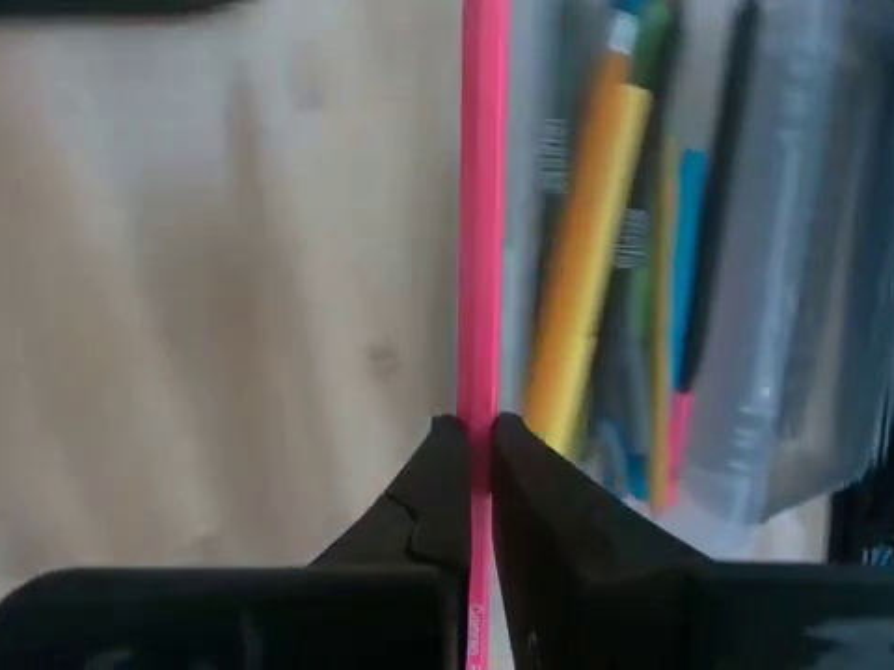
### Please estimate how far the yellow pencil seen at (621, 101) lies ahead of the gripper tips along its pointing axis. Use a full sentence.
Projected onto the approach axis, the distance from the fingertips to the yellow pencil seen at (621, 101) comes to 0.09 metres.

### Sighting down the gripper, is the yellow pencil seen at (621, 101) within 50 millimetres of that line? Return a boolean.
False

